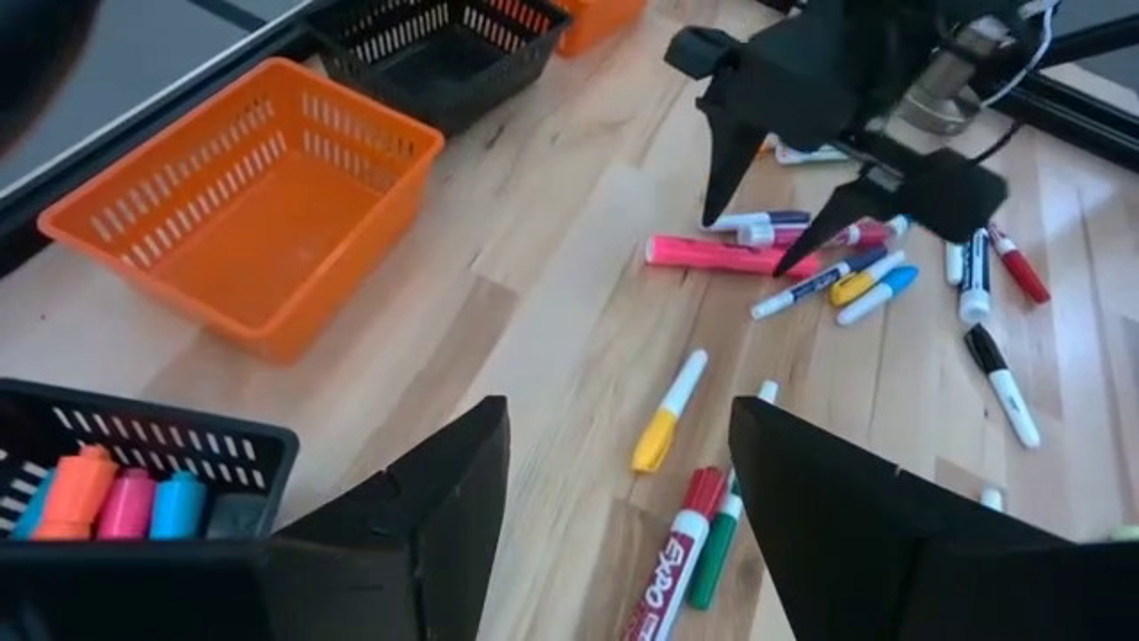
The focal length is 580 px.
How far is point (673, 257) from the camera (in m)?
0.373
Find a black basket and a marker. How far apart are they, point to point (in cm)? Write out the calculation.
Black basket: at (440, 56), depth ≈ 44.5 cm
Marker: at (979, 340), depth ≈ 39.2 cm
Gap in the image plane ≈ 44.0 cm
Depth gap = 44.5 − 39.2 = 5.3 cm
Distance = √(gap in the image plane² + depth gap²) = √(44.0² + 5.3²) = 44.3 cm
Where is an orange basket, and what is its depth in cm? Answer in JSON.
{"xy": [251, 212], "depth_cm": 33.1}
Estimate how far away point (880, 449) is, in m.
0.338
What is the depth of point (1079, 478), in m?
0.358
